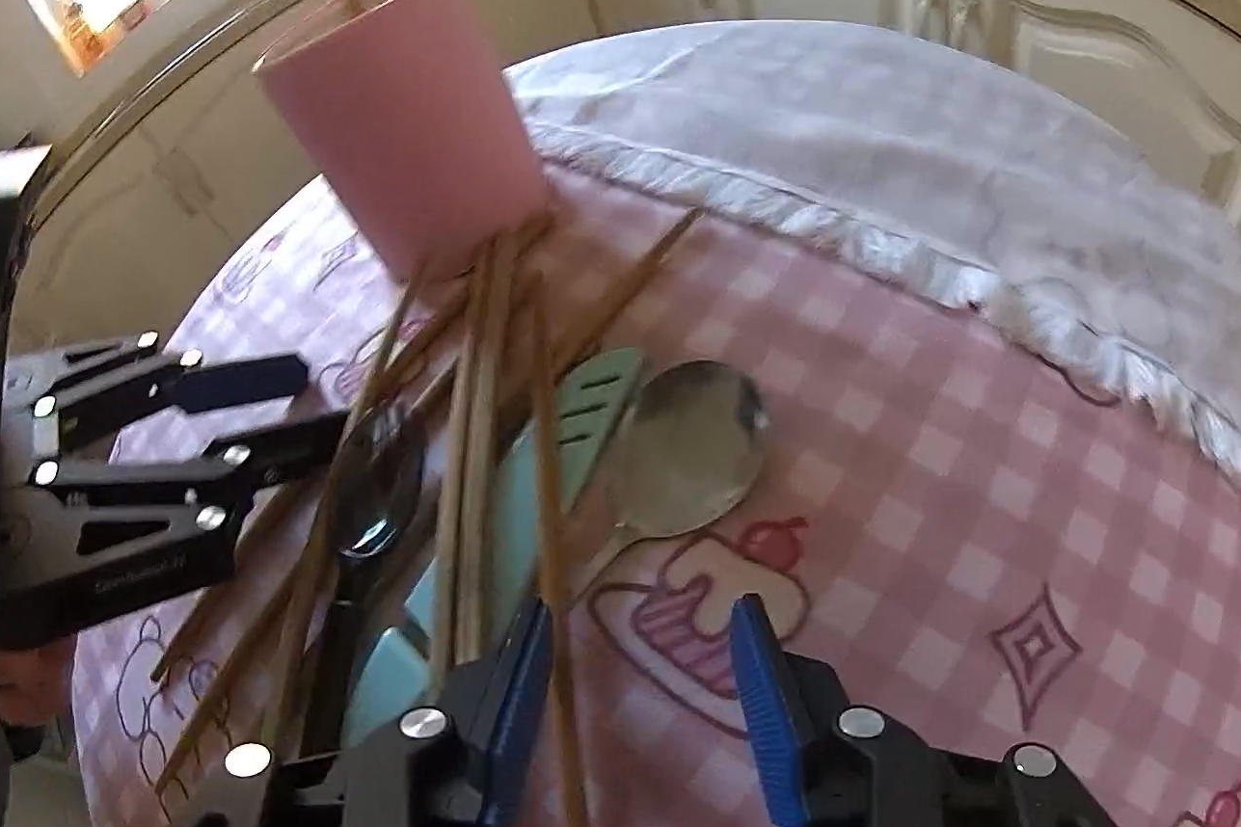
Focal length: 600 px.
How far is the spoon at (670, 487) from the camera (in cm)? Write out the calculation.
True size ≈ 3.3 cm
Endpoints: (611, 472), (736, 505)
Size in the image = sqrt((736 - 611)^2 + (505 - 472)^2) = 129 px
Depth = focal length * true size / size in the image = 600 * 3.3 / 129 = 15.3 cm
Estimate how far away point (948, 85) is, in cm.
21.8
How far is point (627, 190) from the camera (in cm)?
21.6
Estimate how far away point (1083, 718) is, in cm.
10.1
